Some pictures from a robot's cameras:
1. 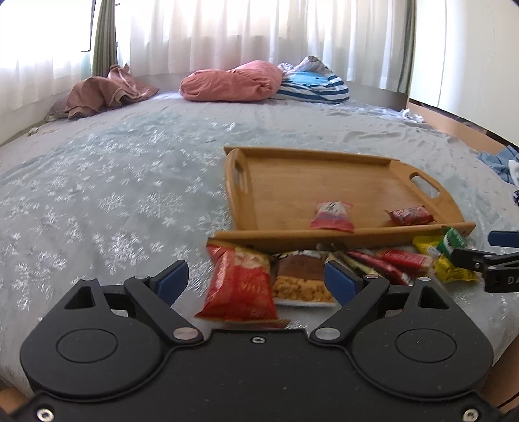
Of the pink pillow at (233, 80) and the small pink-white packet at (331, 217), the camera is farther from the pink pillow.
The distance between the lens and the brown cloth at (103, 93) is 936 millimetres.
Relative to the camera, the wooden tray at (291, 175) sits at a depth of 380 millimetres.
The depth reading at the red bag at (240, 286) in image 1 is 159 millimetres.
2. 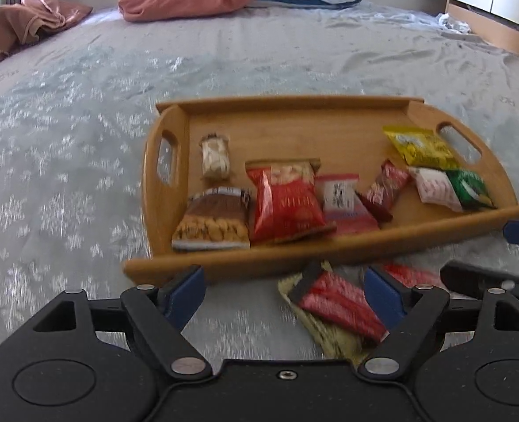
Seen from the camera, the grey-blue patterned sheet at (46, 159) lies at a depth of 321 millimetres.
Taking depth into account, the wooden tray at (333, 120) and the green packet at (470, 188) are 192 millimetres apart.
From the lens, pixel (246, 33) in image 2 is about 754 millimetres away.
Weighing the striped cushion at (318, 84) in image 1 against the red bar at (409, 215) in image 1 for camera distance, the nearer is the red bar.
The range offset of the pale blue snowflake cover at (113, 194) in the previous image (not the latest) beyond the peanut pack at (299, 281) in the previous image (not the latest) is 112 millimetres.
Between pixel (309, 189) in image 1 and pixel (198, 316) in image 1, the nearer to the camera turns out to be pixel (198, 316) in image 1.
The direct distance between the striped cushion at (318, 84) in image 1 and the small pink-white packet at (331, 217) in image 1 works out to 1269 millimetres.
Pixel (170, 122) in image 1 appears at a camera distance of 658 millimetres.
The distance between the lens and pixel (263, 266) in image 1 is 185 millimetres.
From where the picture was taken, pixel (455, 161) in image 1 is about 615 millimetres away.
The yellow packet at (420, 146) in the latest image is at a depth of 325 millimetres.
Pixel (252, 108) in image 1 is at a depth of 935 millimetres.
